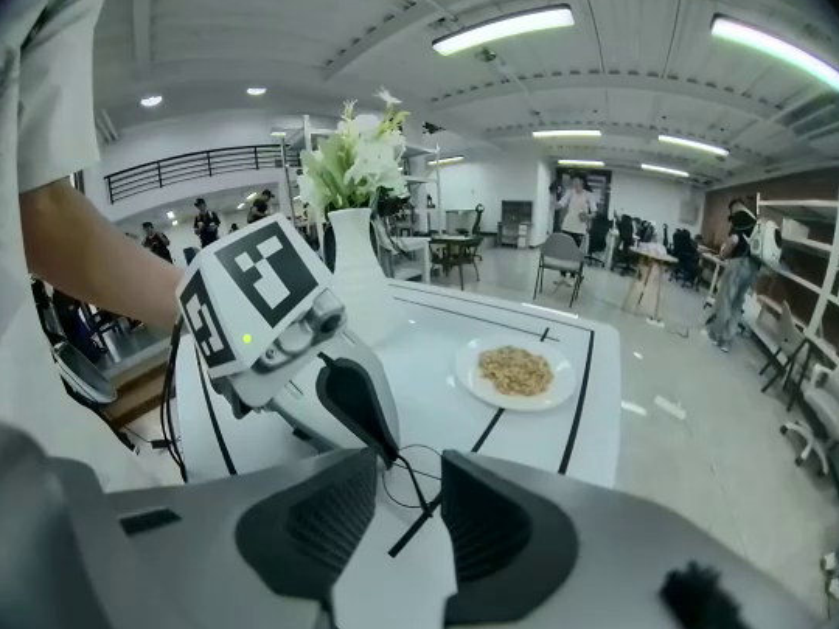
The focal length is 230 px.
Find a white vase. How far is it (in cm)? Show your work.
Location: (362, 289)
Endpoints: (340, 211), (378, 342)
Size in pixels = sqrt((378 - 340)^2 + (342 - 211)^2) = 136 px
Real size ≈ 19.7 cm
Distance from the camera = focal length * real size / size in pixels = 230 * 19.7 / 136 = 33.3 cm
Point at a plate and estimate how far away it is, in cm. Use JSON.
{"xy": [465, 364], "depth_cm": 30.0}
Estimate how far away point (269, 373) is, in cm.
13.3
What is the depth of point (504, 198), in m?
4.418
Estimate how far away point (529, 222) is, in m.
4.453
